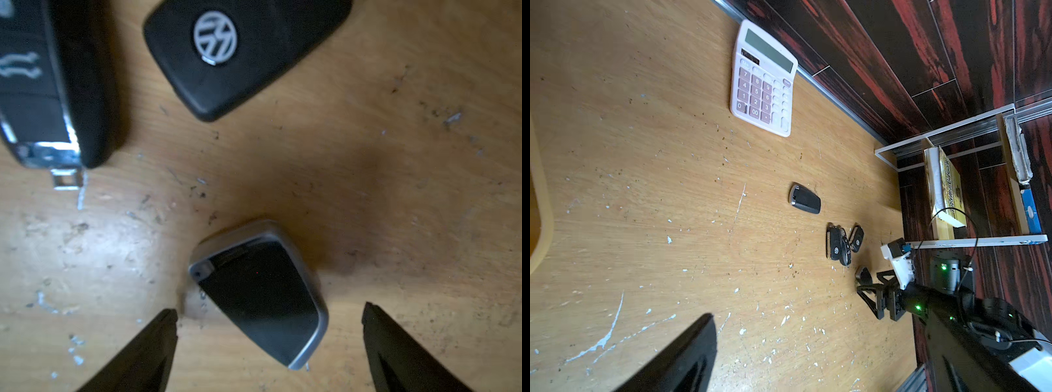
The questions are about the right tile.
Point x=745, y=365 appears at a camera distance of 0.31 metres.
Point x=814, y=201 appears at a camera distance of 0.45 metres.
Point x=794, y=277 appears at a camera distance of 0.40 metres.
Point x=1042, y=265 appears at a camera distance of 0.52 metres.
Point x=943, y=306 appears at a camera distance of 0.35 metres.
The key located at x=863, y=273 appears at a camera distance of 0.53 metres.
